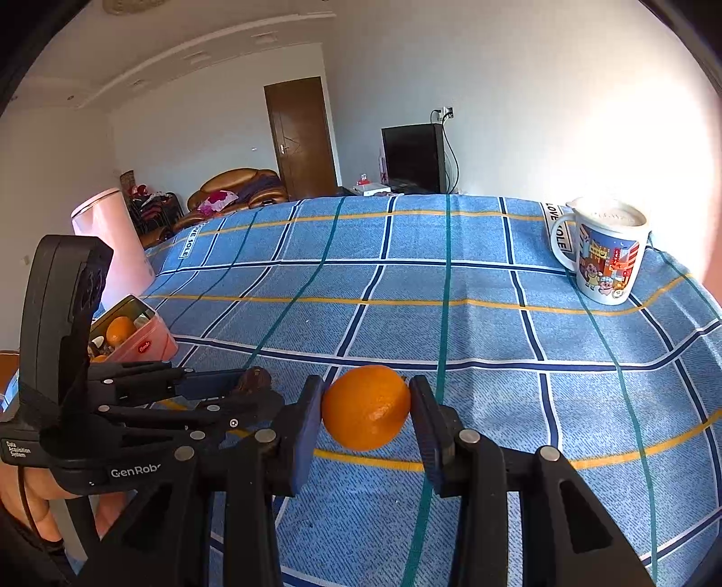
How far is the brown sofa at pixel (235,190) located from the wall socket at pixel (447,111)? In meters, please.
2.91
How far is the round orange fruit at pixel (367,407) located from the black TV at pixel (413,156)? In meters, please.
1.79
How far is the dark wooden door at pixel (300,136) located from pixel (251,118)? In meters, please.
0.86
How far is pixel (338,288) located from pixel (448,146)? In meters, please.
1.56
